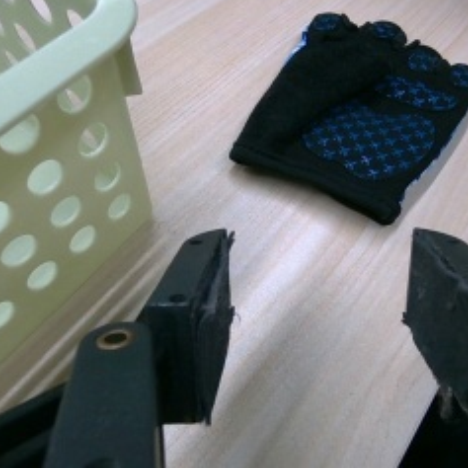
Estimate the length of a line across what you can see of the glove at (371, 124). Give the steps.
Real size ≈ 7.5 cm
Opposite edges: (279, 73), (433, 158)
Size in pixels = √((433 - 279)² + (158 - 73)²) = 176 px
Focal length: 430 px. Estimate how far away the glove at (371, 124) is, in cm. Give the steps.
Depth = focal length · real size / size in pixels = 430 · 7.5 / 176 = 18.3 cm
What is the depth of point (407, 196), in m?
0.17
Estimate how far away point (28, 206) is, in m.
0.10
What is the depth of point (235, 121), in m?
0.19
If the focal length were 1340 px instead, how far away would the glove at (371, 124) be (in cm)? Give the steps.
Depth = focal length · real size / size in pixels = 1340 · 7.5 / 176 = 57.1 cm
